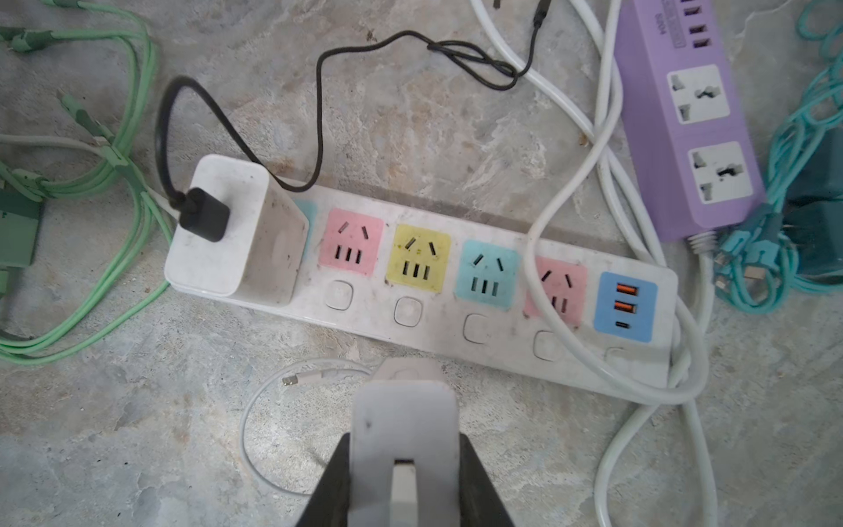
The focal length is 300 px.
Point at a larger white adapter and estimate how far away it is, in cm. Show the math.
Position in the image: (244, 268)
Opposite edges: (223, 299), (258, 165)
Apparent size = sqrt((258 - 223)**2 + (299 - 165)**2) = 138 px
True size ~ 5.4 cm
Depth = focal length * true size / apparent size = 300 * 5.4 / 138 = 11.7 cm
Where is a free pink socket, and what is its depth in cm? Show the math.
Position in the image: (349, 247)
Opposite edges: (344, 269), (357, 213)
Apparent size = sqrt((357 - 344)**2 + (269 - 213)**2) = 57 px
True size ~ 3.3 cm
Depth = focal length * true size / apparent size = 300 * 3.3 / 57 = 17.4 cm
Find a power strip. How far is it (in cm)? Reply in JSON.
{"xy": [698, 174], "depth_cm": 18.4}
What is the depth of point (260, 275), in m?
0.132
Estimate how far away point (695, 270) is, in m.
0.209
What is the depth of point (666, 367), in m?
0.173
